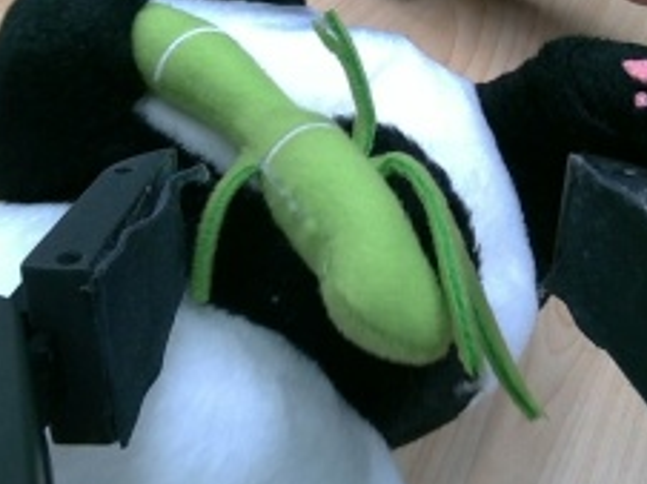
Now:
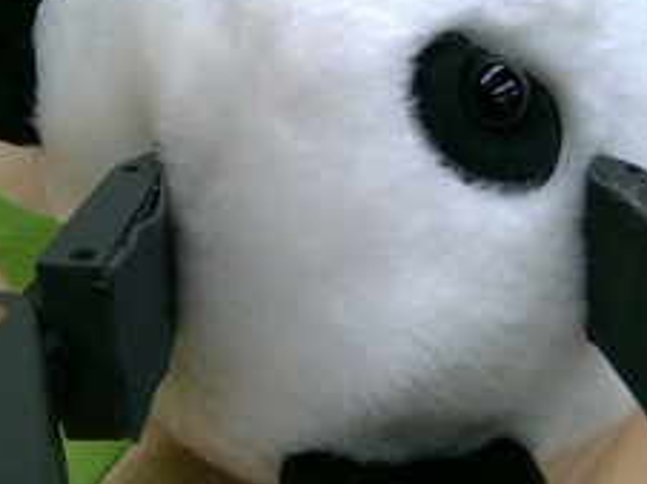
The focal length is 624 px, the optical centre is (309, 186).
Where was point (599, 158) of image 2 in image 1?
moved
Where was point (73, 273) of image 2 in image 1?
on the gripper
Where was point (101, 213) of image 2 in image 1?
on the gripper
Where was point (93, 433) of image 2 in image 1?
on the gripper
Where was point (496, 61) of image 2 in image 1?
out of view
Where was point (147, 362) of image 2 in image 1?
on the gripper
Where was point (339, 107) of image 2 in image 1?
out of view
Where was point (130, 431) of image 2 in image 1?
on the gripper
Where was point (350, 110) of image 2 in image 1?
out of view
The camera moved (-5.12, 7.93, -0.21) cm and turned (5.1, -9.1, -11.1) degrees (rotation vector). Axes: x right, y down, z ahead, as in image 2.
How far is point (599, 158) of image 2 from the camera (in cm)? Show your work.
Same point in image 1: it moved, so can't triangulate
Estimated depth ≈ 8.4 cm
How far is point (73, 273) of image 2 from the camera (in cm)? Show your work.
Same point in image 1: it moves with the camera, so can't triangulate
Estimated depth ≈ 6.4 cm
